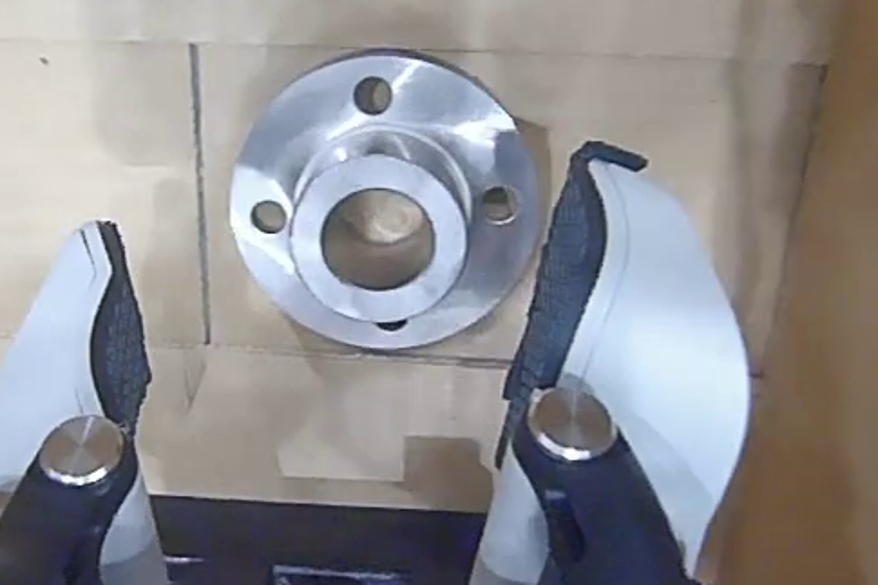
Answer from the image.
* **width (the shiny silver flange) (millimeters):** 57
